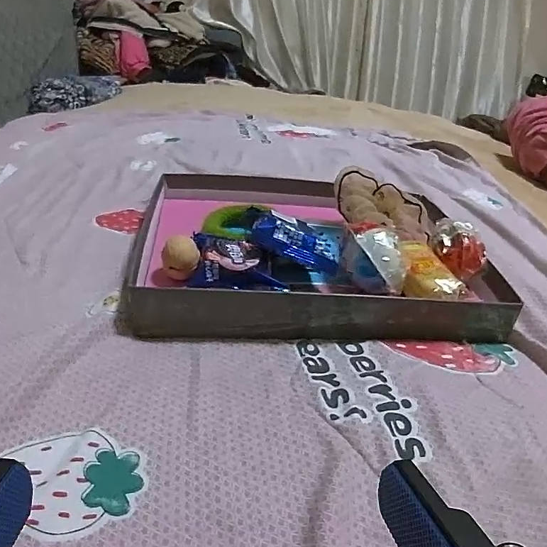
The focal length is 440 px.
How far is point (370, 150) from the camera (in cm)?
64.9
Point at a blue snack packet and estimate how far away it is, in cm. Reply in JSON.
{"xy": [281, 235], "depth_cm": 31.2}
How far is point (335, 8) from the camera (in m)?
1.977
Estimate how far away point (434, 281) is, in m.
0.304
